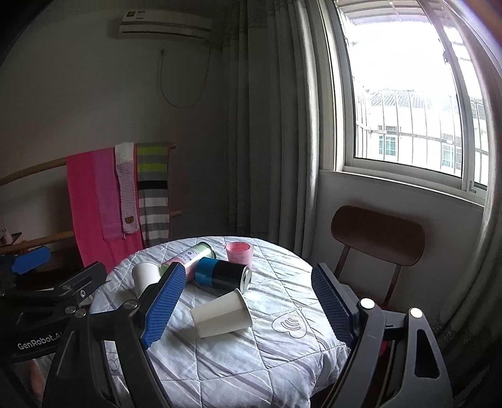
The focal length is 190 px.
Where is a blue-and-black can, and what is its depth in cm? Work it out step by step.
Position in the image: (223, 275)
Opposite edges: (220, 289), (225, 260)
Apparent size = sqrt((225 - 220)^2 + (289 - 260)^2) = 29 px
True size: about 6.4 cm
Depth = focal length * true size / apparent size = 190 * 6.4 / 29 = 41.9 cm
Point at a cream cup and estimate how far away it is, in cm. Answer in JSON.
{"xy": [221, 314], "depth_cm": 26.8}
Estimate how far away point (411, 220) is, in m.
0.59
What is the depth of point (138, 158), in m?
1.05
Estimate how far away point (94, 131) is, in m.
1.01
